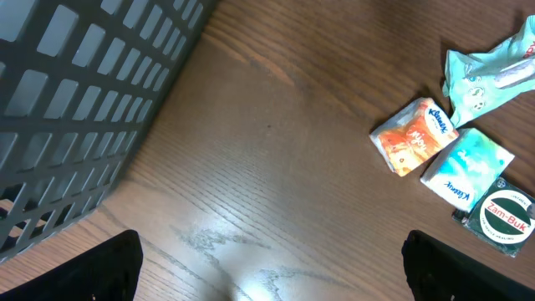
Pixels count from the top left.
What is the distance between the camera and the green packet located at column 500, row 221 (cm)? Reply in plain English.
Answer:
The green packet located at column 500, row 221 is at a depth of 27.7 centimetres.
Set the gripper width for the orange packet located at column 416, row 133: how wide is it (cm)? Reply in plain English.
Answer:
The width of the orange packet located at column 416, row 133 is 7.5 centimetres.
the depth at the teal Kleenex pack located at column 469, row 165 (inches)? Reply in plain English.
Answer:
The estimated depth of the teal Kleenex pack located at column 469, row 165 from the camera is 10.7 inches.
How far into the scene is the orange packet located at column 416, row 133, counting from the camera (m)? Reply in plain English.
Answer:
The orange packet located at column 416, row 133 appears at a camera distance of 0.272 metres.
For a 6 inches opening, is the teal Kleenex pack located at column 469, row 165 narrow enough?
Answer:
yes
